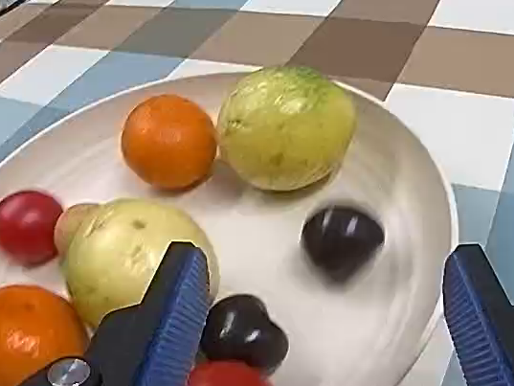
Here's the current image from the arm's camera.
pixel of the dark plum: x=343, y=240
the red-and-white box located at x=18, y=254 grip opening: Not in this picture.
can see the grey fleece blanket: Nope.
